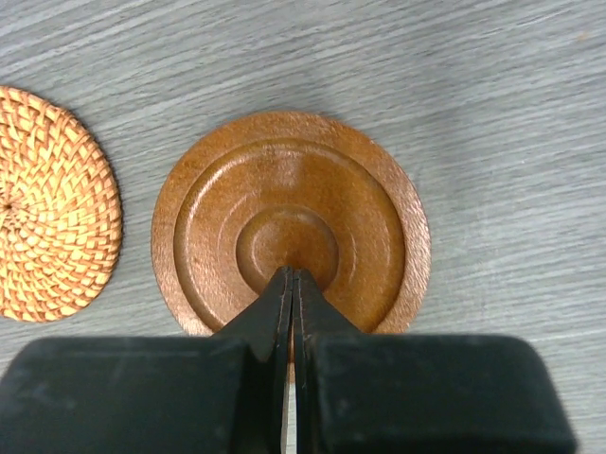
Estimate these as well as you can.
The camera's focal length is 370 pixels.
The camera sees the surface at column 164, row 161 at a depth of 154 mm.
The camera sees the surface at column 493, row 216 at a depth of 139 mm.
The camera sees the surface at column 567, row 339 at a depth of 146 mm.
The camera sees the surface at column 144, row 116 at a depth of 151 mm.
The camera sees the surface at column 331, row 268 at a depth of 146 mm.
